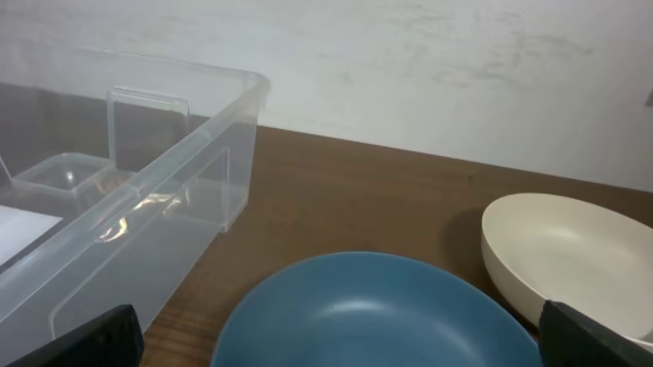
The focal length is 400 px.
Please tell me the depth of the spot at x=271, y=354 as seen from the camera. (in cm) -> Around 27.0 cm
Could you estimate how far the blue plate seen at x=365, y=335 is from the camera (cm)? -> Around 30.4 cm
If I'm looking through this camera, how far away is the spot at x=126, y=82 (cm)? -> Around 42.0 cm
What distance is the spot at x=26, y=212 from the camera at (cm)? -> Around 38.7 cm
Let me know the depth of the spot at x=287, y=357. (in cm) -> Around 27.6 cm
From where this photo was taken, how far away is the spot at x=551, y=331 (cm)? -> Around 8.4 cm
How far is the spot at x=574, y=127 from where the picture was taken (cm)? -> Around 55.0 cm
